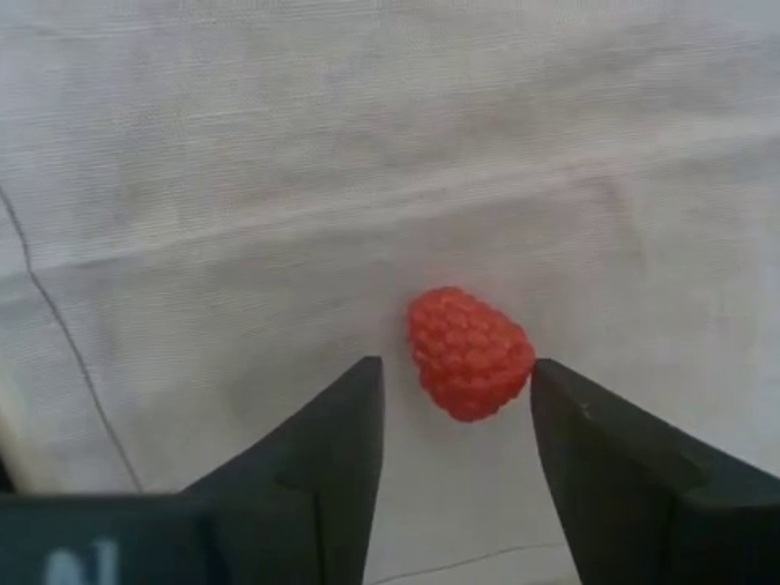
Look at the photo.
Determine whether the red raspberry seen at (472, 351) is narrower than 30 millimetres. Yes
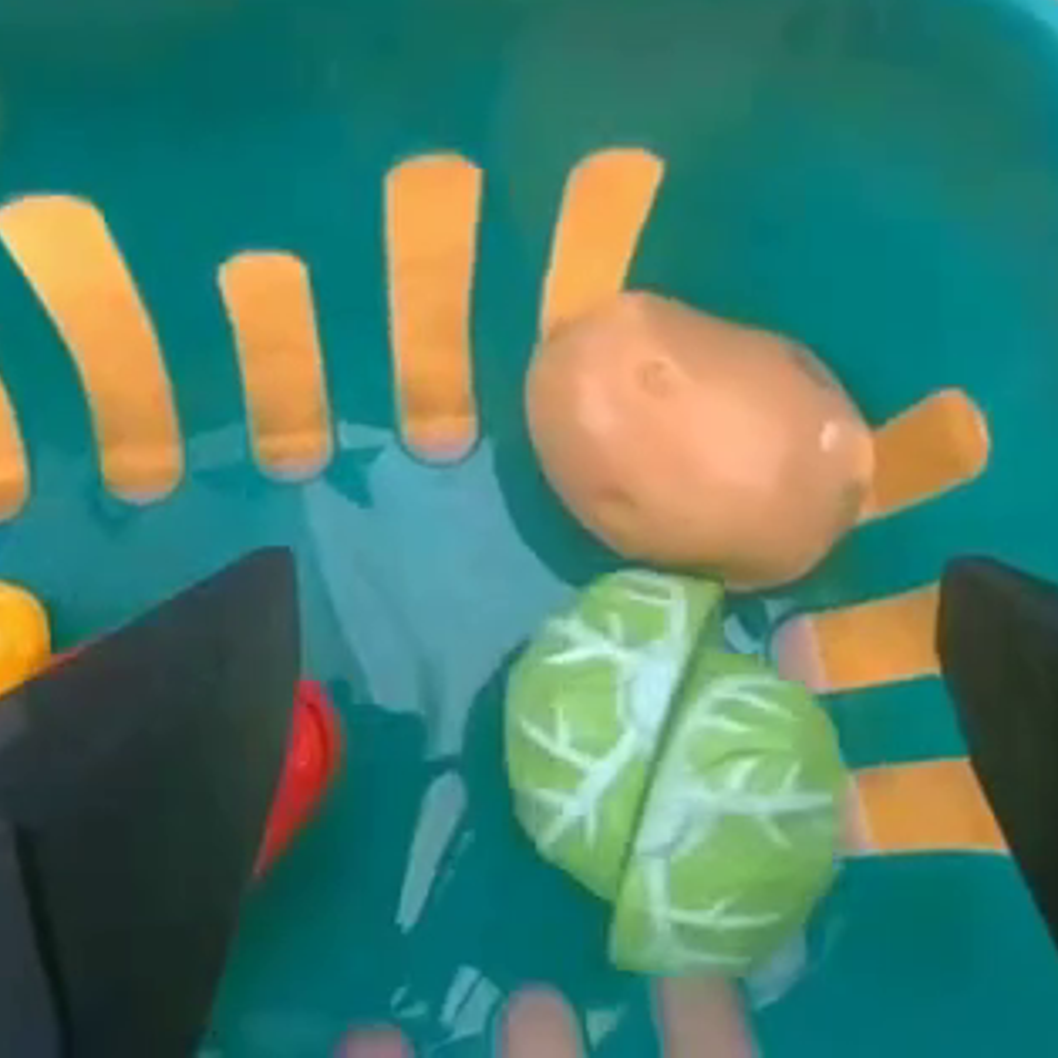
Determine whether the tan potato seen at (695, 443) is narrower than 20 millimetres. No
